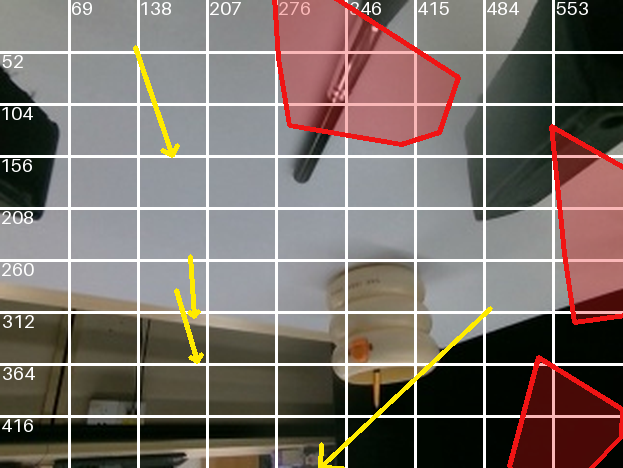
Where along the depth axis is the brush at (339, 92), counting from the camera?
It's 215 mm away.

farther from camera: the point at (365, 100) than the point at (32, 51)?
yes

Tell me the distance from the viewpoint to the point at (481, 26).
200 mm, roughly.

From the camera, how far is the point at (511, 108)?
Its depth is about 73 mm.

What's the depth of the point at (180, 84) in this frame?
About 212 mm.

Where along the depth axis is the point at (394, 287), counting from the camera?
403 mm.

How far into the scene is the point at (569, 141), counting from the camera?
The depth is 62 mm.

